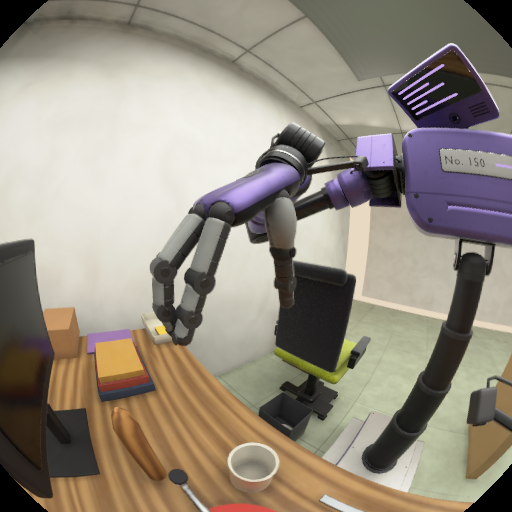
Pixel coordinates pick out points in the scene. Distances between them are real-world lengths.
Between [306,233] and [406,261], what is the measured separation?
3107 millimetres

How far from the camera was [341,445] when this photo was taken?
2.213ft

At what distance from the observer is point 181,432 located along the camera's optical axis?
360mm

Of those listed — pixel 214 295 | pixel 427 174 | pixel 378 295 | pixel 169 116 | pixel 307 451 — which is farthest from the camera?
pixel 378 295

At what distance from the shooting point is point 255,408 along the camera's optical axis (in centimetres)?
118.8

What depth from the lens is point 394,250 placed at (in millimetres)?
3741

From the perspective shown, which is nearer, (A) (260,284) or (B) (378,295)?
(A) (260,284)

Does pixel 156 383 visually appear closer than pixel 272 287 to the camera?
Yes

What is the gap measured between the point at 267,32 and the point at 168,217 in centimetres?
159.7

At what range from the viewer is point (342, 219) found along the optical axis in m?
2.86

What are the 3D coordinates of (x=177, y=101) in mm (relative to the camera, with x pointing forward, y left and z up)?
(992, 535, 1053)

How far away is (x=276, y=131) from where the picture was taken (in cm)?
166.0

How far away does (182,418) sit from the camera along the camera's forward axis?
41.2cm

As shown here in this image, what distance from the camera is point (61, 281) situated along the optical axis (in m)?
0.70

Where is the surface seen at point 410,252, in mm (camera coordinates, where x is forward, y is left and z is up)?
(3456, -3403, 77)

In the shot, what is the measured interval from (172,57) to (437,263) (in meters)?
5.22

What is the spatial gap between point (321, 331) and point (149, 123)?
5.166ft

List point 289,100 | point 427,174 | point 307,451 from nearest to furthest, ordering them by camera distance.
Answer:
point 307,451 < point 427,174 < point 289,100

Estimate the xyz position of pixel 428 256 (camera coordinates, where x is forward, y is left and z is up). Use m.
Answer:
(3.138, -3.706, -0.011)

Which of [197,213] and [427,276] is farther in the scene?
[427,276]

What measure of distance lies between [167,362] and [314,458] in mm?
635

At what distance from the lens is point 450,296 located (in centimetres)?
271.2

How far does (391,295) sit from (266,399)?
3940 millimetres
